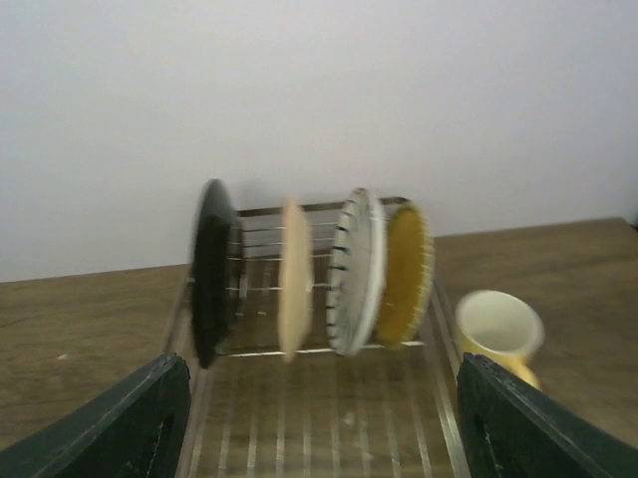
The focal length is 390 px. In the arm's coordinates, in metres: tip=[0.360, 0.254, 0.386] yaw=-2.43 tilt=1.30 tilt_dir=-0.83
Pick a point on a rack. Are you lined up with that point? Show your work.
Rack: at (371, 413)
Spot straight below the gripper: below the image
Error right in the image ≈ 0.012 m
Error up in the image ≈ 0.160 m
Image right, in the arm's axes = (cos(yaw), sin(yaw)) = (cos(-2.43), sin(-2.43)) = (-0.757, -0.653)
Image up, in the arm's axes = (-sin(yaw), cos(yaw)) = (0.653, -0.757)
Move = error right · image right + error up · image up = 0.012 · (-0.757, -0.653) + 0.160 · (0.653, -0.757) = (0.095, -0.129) m
Goal = tip + move = (0.360, 0.254) + (0.095, -0.129) = (0.455, 0.125) m
Distance to move = √(0.095² + (-0.129)²) = 0.160 m
Lined up (within 0.02 m)? 0.160 ≥ 0.02, so no
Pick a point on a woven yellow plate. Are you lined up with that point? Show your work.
Woven yellow plate: at (411, 244)
Spot straight below the gripper: below the image
Error right in the image ≈ 0.074 m
Error up in the image ≈ 0.280 m
Image right, in the arm's axes = (cos(yaw), sin(yaw)) = (cos(-2.43), sin(-2.43)) = (-0.757, -0.653)
Image up, in the arm's axes = (-sin(yaw), cos(yaw)) = (0.653, -0.757)
Move = error right · image right + error up · image up = 0.074 · (-0.757, -0.653) + 0.280 · (0.653, -0.757) = (0.127, -0.260) m
Goal = tip + move = (0.360, 0.254) + (0.127, -0.260) = (0.487, -0.006) m
Distance to move = √(0.127² + (-0.260)²) = 0.289 m
Lined up (within 0.02 m)? 0.289 ≥ 0.02, so no
